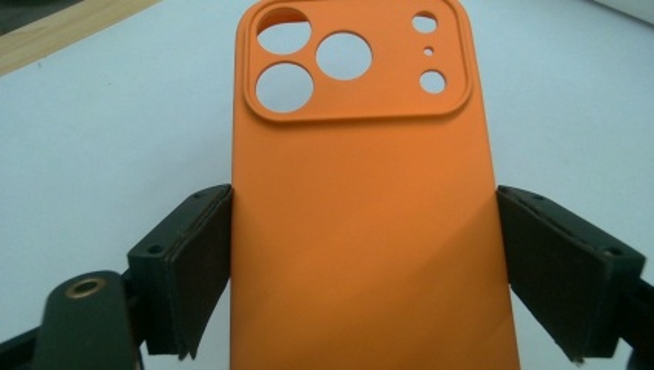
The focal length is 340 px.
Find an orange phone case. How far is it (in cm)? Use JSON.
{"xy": [370, 287], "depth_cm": 7.8}
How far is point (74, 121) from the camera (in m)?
0.237
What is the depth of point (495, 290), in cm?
7.8
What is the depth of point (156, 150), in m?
0.222
